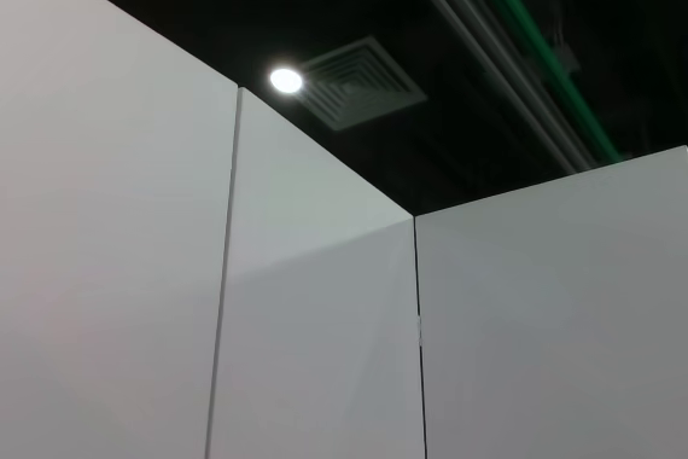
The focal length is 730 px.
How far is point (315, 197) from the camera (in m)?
0.92
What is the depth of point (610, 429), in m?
0.87
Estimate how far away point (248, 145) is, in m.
0.83
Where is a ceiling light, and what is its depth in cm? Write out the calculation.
Location: (285, 79)
Edges: (270, 80), (302, 80)
Span in the image = 302 − 270 = 32 px
Actual span ≈ 15.0 cm
Depth = focal length × actual span / span in the image = 730 × 15.0 / 32 = 342.2 cm
